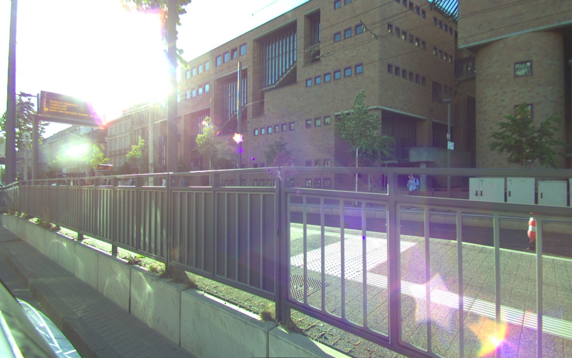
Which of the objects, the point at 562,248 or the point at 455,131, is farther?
the point at 455,131

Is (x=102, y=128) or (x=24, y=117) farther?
(x=24, y=117)

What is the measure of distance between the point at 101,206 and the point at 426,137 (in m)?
34.1

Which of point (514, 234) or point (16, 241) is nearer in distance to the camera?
point (16, 241)

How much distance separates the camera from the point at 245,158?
39.2m

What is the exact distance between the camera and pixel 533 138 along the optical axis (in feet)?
60.4

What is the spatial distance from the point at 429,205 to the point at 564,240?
609 centimetres

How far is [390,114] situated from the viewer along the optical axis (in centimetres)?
2990

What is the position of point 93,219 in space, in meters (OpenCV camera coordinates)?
(-2.74, 0.58, 4.33)

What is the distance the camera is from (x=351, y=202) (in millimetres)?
15652

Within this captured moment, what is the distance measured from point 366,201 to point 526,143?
11.6 meters

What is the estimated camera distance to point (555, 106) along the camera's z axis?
22.5m

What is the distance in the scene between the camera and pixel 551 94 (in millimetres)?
22582

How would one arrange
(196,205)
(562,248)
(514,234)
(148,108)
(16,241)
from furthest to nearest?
(196,205), (514,234), (16,241), (562,248), (148,108)

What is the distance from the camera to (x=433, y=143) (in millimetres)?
35395

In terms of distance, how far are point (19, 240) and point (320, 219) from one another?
900 centimetres

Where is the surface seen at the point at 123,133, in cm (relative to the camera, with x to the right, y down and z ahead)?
(-3568, -968, 6696)

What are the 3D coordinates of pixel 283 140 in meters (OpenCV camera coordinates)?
(0.20, -4.24, 35.01)

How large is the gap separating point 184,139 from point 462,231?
47.4 meters

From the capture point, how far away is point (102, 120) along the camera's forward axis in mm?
9236

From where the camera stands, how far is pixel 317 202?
17024 millimetres

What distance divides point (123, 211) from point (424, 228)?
843 cm

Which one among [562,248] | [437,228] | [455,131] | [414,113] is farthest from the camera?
[455,131]
